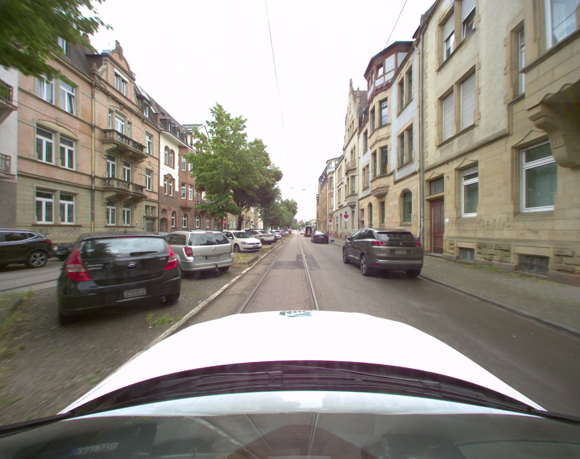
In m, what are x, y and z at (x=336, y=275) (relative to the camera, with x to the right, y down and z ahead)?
(1.38, 1.51, 7.03)

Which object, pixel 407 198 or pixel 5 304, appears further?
pixel 407 198

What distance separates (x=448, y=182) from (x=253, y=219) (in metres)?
69.8

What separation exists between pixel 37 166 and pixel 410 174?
21.9 metres

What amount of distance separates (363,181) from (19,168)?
24.5 m

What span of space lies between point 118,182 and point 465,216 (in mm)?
24112

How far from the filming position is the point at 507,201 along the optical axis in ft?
22.9

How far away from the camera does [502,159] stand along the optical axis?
7110 mm

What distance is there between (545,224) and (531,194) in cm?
145

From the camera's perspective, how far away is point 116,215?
60.0ft

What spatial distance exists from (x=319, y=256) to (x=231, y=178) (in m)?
6.75

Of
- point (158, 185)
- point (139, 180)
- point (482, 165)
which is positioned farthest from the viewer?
point (158, 185)

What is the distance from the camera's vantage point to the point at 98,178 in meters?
16.5

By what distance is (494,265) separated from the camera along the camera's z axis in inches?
288

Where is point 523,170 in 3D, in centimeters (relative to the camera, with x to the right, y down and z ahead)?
(713, -177, 674)

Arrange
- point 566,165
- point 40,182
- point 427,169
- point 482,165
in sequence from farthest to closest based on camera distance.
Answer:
point 40,182 → point 427,169 → point 482,165 → point 566,165

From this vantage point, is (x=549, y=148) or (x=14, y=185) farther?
(x=14, y=185)

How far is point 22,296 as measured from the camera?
4.47 metres

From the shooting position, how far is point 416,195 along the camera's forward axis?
12.3 meters

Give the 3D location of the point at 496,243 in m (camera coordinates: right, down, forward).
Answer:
(6.82, 0.51, 7.32)

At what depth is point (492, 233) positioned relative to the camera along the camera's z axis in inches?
295

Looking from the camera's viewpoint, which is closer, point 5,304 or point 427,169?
point 5,304

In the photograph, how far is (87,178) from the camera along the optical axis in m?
15.8
